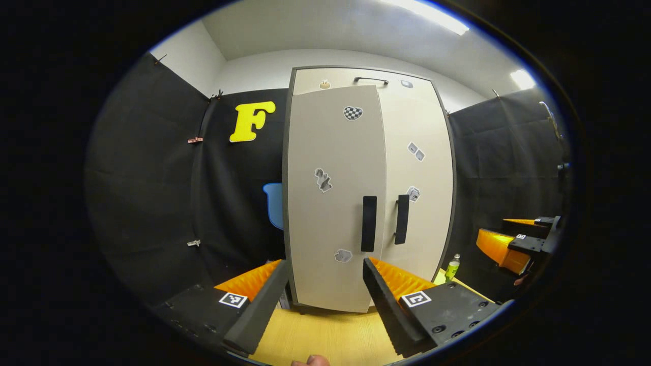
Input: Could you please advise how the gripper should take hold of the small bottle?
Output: Gently around its sides, keeping it upright
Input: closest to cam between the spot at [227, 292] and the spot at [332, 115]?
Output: The spot at [227, 292] is closer.
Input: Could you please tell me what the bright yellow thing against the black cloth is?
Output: A letter F
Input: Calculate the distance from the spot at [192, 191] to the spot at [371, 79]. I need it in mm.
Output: Straight line: 1142 millimetres.
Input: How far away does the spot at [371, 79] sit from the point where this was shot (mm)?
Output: About 403 millimetres.
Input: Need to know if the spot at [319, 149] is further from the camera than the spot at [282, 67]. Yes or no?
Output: no
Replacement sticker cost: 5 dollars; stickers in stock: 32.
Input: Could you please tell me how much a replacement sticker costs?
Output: 5 dollars
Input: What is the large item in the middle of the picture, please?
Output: A beige cabinet with doors
